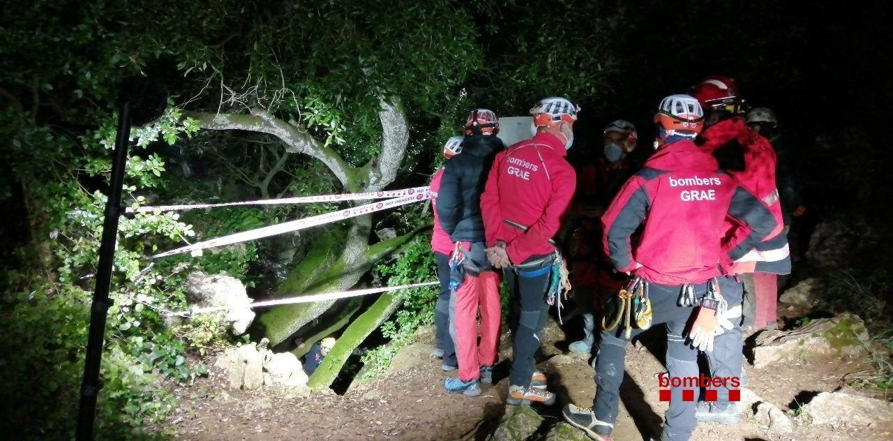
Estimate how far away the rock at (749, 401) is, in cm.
437.9
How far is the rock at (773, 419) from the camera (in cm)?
410.5
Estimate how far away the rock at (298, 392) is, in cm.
536.3
